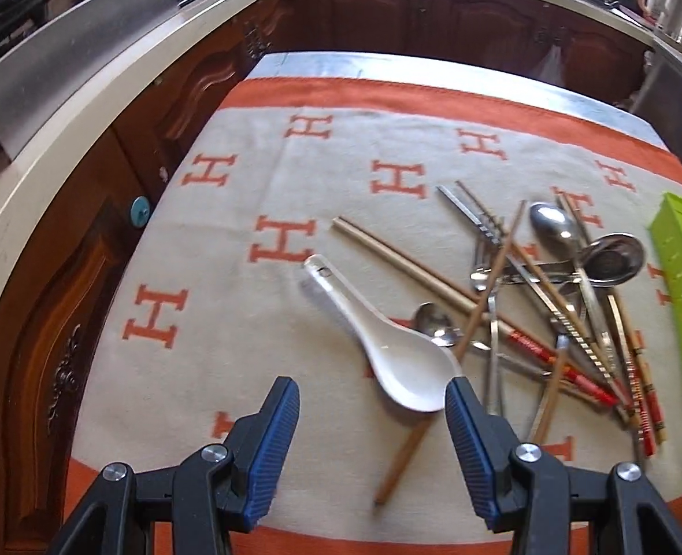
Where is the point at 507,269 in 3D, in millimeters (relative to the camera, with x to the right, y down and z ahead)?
(120, -6, 239)

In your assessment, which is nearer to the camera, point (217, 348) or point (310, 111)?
point (217, 348)

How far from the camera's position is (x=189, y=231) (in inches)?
10.61

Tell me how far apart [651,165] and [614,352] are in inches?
13.03

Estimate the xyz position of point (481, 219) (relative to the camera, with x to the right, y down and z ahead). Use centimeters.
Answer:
(11.2, -4.8, 26.8)

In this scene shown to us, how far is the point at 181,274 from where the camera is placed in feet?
0.81

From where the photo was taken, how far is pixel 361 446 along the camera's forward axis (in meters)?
0.18

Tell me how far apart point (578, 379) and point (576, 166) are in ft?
0.82

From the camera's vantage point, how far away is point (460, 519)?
15.5cm

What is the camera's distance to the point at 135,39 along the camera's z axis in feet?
1.05

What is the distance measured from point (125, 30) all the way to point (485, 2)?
0.91 metres

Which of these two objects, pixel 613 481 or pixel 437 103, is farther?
pixel 437 103

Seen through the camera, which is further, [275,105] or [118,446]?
[275,105]

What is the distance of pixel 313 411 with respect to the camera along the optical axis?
19.4 cm

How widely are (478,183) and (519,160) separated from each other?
0.07 meters

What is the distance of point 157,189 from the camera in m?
0.41

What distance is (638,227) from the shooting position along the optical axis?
26.6cm
